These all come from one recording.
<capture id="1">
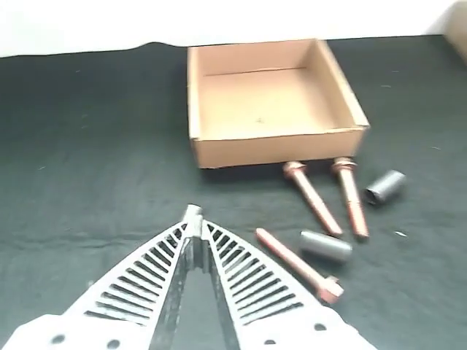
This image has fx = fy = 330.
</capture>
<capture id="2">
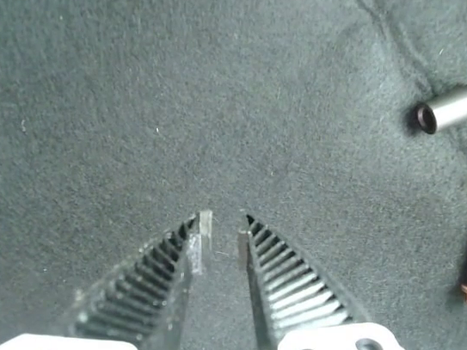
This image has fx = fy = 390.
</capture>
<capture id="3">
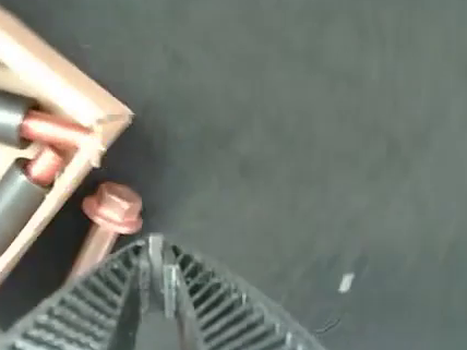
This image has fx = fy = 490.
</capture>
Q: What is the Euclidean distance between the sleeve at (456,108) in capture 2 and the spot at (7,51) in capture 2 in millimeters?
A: 211 mm
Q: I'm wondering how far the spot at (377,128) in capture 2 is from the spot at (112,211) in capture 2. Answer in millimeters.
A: 141 mm
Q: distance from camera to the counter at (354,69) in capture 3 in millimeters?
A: 139 mm
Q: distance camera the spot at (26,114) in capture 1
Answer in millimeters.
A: 355 mm
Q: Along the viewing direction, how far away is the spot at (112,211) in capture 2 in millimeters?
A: 199 mm
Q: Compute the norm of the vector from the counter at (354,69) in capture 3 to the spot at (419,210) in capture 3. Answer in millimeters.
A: 47 mm
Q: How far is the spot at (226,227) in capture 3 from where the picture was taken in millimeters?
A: 154 mm
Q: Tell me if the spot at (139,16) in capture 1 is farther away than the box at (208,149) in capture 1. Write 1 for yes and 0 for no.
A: 1
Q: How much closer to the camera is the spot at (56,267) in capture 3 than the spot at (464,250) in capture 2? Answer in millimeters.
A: 50 mm
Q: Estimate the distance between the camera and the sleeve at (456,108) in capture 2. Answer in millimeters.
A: 186 mm
